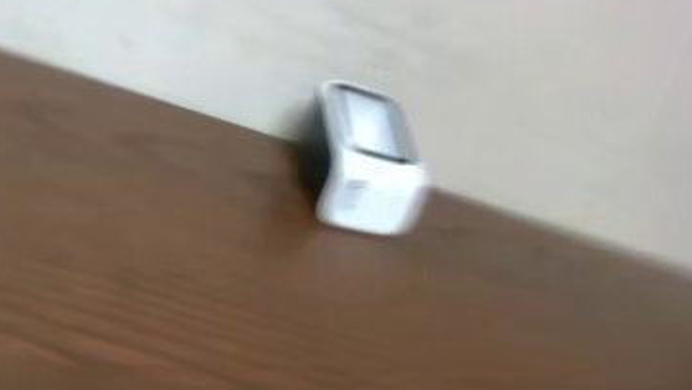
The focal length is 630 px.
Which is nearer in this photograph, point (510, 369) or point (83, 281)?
point (83, 281)

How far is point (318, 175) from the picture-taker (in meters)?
0.548

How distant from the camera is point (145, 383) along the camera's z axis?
304 mm

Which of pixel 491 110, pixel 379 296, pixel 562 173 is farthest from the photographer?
pixel 562 173

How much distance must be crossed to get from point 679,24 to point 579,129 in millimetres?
141

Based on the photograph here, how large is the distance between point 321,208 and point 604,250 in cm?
47.5

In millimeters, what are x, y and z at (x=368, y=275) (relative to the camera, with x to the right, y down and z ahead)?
(16, 65, 501)

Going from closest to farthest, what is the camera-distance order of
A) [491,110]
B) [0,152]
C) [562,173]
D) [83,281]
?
[83,281], [0,152], [491,110], [562,173]

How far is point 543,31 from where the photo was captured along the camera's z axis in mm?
666

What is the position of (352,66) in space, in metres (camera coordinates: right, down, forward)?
(0.004, -0.127, 0.632)

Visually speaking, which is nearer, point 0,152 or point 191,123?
point 0,152

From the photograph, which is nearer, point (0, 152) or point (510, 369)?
point (0, 152)

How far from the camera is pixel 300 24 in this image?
596 millimetres

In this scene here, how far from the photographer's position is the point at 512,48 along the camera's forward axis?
2.191 feet

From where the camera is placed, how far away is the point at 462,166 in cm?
73.2

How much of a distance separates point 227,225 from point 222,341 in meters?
0.125

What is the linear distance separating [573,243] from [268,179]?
0.443 meters

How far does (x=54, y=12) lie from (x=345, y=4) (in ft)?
0.862

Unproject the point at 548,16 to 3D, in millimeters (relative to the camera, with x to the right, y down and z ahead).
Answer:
(199, -177, 659)

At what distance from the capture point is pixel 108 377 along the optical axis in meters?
0.296

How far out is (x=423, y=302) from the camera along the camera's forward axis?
0.508 m

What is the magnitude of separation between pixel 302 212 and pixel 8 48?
0.303m

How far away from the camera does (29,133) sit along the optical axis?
1.448 ft
